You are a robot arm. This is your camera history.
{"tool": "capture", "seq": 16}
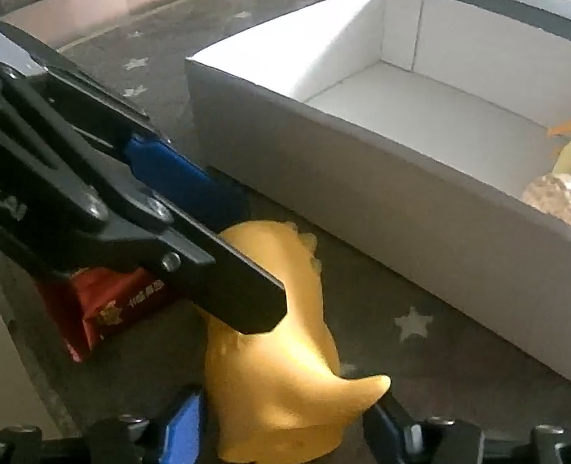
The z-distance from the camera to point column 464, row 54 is thirteen inches.
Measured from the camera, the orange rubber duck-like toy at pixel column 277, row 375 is five inches away.
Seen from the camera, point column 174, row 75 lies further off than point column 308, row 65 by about three inches.
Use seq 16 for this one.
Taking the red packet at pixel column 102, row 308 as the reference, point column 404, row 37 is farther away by six inches.
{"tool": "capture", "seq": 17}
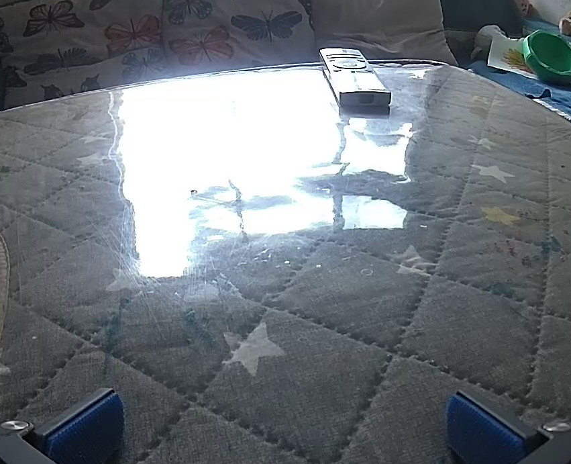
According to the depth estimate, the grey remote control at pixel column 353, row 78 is seventeen inches from the camera.
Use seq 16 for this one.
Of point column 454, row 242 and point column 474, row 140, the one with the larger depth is point column 474, row 140.
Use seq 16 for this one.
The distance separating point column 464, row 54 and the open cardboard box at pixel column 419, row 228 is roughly eight inches.
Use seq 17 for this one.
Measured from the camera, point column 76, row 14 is fifty-eight inches away.
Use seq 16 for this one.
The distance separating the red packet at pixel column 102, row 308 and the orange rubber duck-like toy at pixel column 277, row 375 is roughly four inches.
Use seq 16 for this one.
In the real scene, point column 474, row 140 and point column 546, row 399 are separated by seven inches, point to point.
